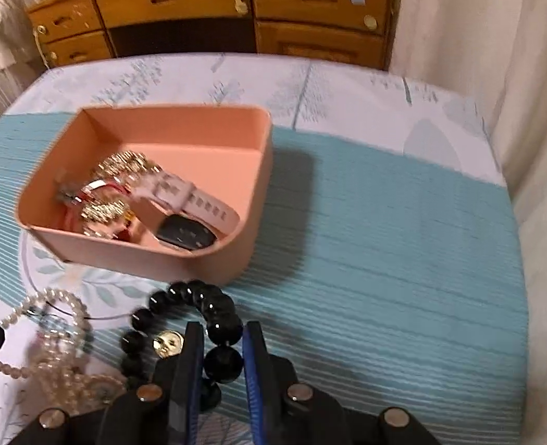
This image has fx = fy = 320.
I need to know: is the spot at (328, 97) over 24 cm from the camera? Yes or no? yes
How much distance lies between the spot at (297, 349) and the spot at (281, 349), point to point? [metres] 0.01 m
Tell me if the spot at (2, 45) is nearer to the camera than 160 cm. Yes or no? yes
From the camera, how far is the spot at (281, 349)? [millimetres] I'd estimate 173 mm.
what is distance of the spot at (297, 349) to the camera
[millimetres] The camera is 174 mm from the spot at (297, 349).
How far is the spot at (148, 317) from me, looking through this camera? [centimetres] The camera is 17 cm from the spot at (148, 317).
